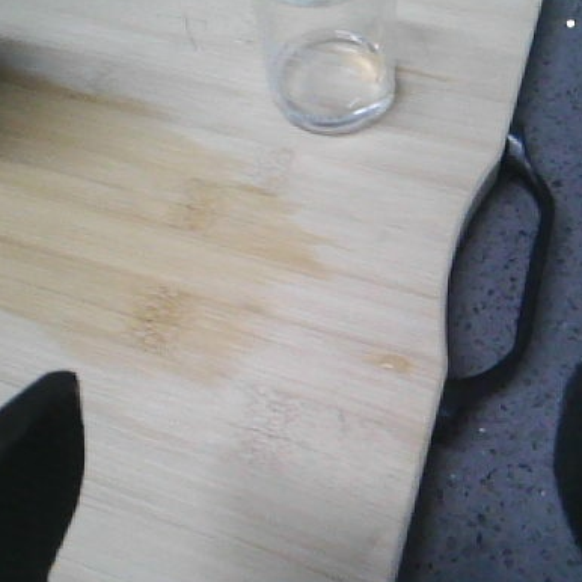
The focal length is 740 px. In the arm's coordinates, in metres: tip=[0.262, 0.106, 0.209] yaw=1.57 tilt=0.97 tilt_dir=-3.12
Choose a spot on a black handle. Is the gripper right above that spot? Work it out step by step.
Black handle: at (462, 392)
Going straight down, the gripper lands at: (346, 532)
Error right in the image ≈ 0.033 m
Error up in the image ≈ 0.035 m
Image right, in the arm's axes = (cos(yaw), sin(yaw)) = (cos(1.57), sin(1.57)) = (0.001, 1.000)
Image up, in the arm's axes = (-sin(yaw), cos(yaw)) = (-1.000, 0.001)
Move = error right × image right + error up × image up = 0.033 × (0.001, 1.000) + 0.035 × (-1.000, 0.001) = (-0.035, 0.033) m
Target = tip + move = (0.262, 0.106) + (-0.035, 0.033) = (0.227, 0.139) m
Length of the move = √((-0.035)² + 0.033²) = 0.048 m
Lined up (within 0.02 m)? 0.048 ≥ 0.02, so no
